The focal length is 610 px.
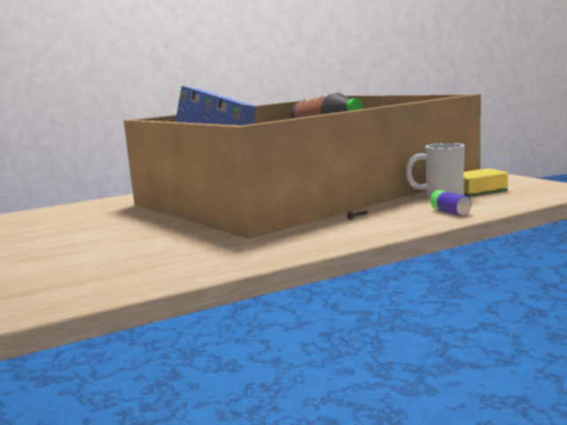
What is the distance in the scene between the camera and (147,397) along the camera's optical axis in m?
2.092

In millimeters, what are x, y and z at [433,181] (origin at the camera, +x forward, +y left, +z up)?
(1080, -266, 56)

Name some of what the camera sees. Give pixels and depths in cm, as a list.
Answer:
- sponge (485, 182): 110.3 cm
- battery (451, 203): 97.2 cm
- mug (440, 169): 106.7 cm

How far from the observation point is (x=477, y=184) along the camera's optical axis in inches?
43.22

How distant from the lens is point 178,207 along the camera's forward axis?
108.6 centimetres

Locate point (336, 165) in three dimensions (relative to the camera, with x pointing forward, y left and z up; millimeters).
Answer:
(1019, -88, 79)

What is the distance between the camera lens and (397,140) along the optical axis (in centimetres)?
110.6

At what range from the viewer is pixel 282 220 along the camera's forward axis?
0.962 m

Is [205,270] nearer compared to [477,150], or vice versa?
[205,270]

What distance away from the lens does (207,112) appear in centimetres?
111.2

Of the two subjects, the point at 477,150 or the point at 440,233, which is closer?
the point at 440,233

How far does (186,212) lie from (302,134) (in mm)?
257

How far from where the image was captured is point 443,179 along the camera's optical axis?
3.508 feet

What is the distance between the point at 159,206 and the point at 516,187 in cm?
67.6

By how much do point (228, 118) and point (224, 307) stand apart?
1878 millimetres

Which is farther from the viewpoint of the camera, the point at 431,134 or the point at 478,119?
the point at 478,119

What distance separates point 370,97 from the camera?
1465 mm

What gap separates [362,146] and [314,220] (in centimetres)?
16.1
